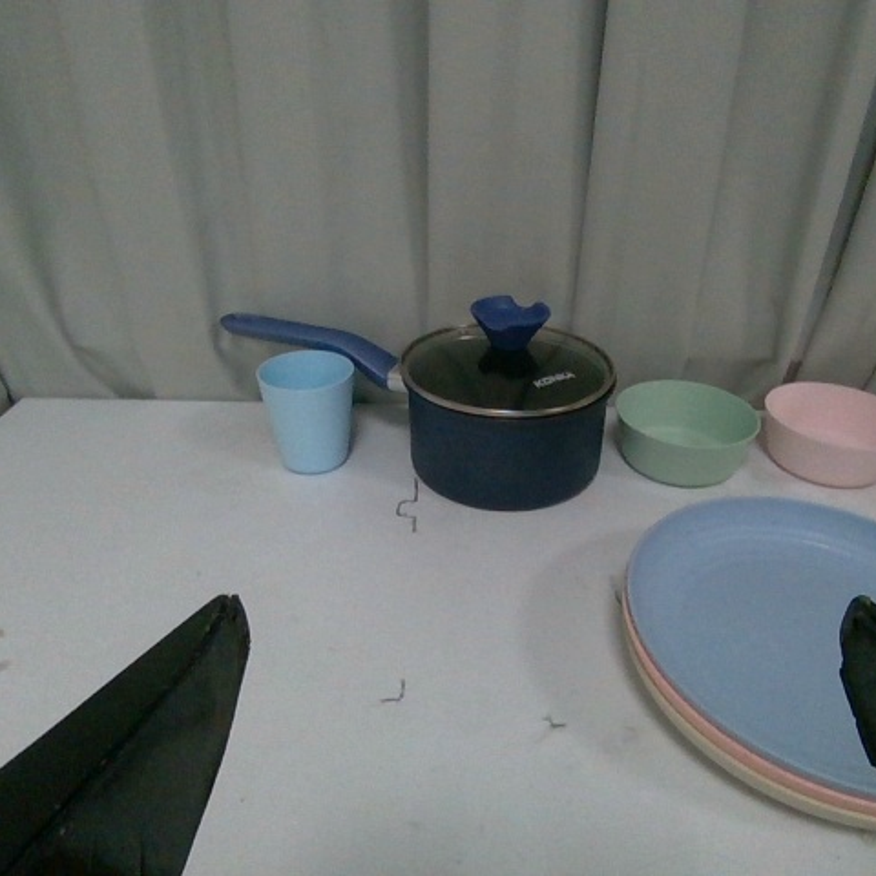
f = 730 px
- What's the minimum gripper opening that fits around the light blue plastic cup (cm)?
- 6.4 cm
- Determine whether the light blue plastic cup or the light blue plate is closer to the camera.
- the light blue plate
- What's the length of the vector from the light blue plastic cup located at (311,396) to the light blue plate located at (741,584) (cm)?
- 33.0 cm
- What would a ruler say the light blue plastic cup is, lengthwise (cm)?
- 10.1 cm
